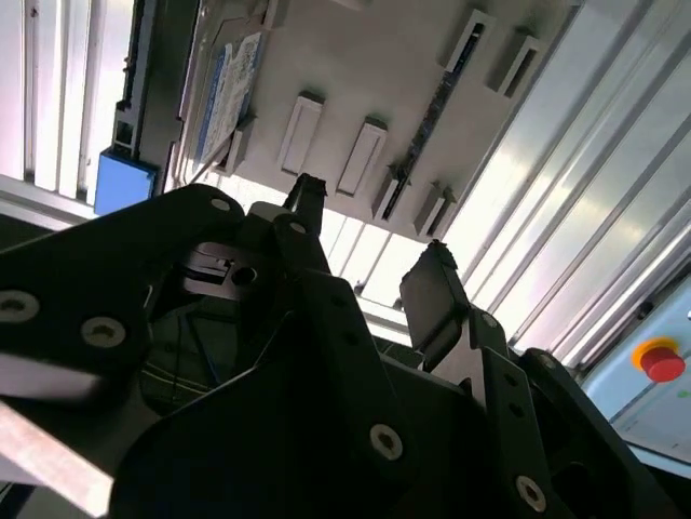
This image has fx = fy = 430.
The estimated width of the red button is 1.1 in.
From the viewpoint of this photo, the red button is 13.6 in away.
